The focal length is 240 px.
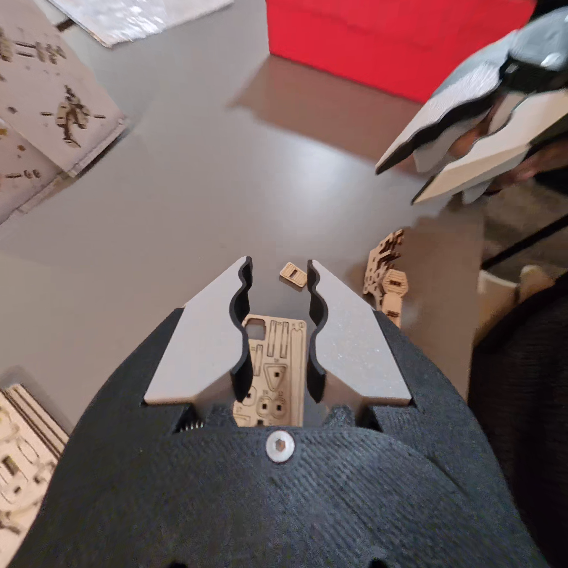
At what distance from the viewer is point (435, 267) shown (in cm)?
22.1

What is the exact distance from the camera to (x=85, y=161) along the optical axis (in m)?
0.23

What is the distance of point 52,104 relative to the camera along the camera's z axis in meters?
0.20

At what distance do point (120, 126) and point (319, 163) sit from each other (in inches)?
8.34

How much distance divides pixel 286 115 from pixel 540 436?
1.256ft

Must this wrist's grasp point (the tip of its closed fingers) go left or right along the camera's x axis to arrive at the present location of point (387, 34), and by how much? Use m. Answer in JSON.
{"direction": "right", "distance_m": 0.117}

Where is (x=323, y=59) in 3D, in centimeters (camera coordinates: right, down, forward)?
(5.3, -29.8, 31.7)

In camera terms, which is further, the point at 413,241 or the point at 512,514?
the point at 413,241

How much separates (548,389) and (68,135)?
0.45 m

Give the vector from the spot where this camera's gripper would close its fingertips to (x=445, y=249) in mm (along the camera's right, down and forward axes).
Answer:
(155, -19, 77)

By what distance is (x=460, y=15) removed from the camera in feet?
0.78

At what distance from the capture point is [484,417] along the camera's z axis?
0.20 meters

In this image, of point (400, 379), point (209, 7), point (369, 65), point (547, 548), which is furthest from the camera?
point (209, 7)

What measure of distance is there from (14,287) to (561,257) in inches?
72.89

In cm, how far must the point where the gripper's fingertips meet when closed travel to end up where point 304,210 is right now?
10.3

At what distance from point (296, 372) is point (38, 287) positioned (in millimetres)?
208

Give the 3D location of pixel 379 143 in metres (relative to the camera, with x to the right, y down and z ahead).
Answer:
(0.113, -0.167, 0.283)

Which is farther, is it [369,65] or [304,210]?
[369,65]

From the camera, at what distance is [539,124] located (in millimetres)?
143

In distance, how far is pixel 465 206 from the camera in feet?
0.83

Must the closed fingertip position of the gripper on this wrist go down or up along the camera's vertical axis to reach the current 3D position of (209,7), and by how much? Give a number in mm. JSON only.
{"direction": "up", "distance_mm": 418}

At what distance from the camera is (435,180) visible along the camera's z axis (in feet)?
0.52

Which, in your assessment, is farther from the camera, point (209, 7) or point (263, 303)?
point (209, 7)

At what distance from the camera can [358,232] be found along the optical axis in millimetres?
230

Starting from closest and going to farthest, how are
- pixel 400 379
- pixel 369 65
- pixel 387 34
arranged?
pixel 400 379 < pixel 387 34 < pixel 369 65

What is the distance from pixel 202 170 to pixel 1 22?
0.518 feet

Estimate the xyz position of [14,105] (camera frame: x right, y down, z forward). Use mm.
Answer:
(-209, -138, 184)
